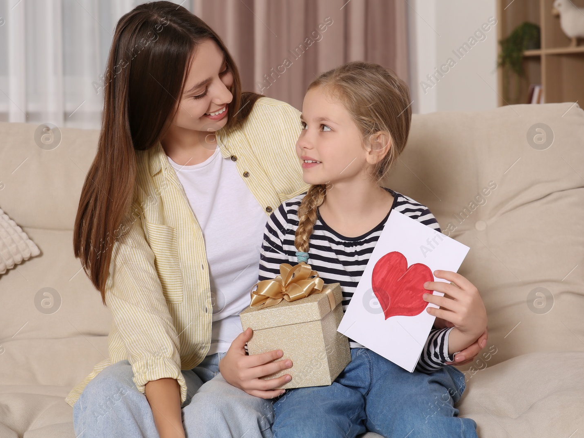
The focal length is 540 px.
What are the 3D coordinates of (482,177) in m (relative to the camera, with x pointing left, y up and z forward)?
(-0.48, 0.10, 1.38)

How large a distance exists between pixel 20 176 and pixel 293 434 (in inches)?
41.7

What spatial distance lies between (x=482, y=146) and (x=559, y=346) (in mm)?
513

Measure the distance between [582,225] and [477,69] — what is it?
193 centimetres

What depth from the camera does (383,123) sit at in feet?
3.51

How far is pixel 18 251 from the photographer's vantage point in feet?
4.67

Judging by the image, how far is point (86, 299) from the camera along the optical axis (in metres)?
1.44

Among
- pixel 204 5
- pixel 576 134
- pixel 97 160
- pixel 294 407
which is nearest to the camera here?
pixel 294 407

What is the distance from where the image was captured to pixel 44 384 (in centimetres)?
131

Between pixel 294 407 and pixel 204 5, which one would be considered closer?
pixel 294 407

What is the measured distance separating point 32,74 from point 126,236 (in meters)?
1.88

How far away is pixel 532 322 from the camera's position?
125 cm

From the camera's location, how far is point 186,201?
1.17 meters

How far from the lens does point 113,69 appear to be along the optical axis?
1084mm

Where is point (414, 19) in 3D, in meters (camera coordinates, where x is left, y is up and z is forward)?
(-0.69, 1.12, 3.06)

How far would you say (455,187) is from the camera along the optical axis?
1.39 metres

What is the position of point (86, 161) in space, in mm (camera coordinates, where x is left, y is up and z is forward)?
(561, 156, 1490)

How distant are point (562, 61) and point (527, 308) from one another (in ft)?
6.20

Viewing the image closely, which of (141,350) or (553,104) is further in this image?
(553,104)

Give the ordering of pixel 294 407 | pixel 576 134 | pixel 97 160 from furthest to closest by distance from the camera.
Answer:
pixel 576 134, pixel 97 160, pixel 294 407

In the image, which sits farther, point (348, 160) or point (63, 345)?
point (63, 345)

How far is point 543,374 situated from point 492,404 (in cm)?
11

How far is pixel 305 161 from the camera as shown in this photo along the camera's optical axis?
3.57ft
